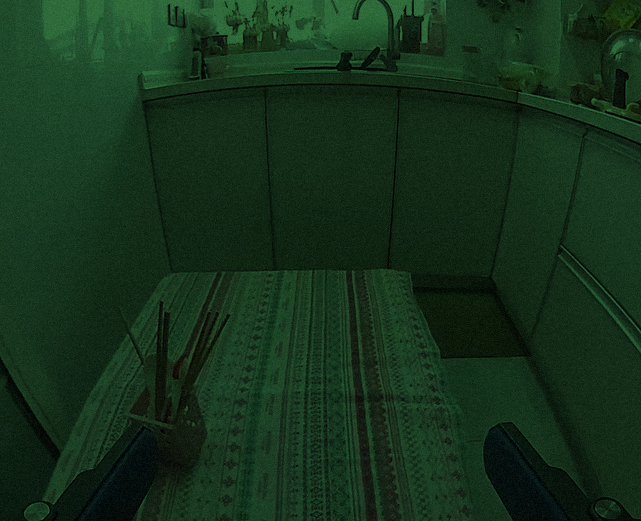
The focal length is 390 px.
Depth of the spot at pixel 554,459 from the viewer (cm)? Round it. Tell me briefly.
78 cm or so.
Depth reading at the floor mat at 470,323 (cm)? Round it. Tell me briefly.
It's about 129 cm away.
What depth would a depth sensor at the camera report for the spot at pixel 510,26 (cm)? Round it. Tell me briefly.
Roughly 142 cm.
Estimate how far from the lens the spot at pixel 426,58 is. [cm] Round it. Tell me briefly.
Close to 155 cm.
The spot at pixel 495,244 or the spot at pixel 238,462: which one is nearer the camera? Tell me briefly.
That would be the spot at pixel 238,462.
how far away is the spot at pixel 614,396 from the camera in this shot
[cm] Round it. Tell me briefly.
It's 63 cm away.
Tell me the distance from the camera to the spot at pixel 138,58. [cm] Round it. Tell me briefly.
The depth is 104 cm.
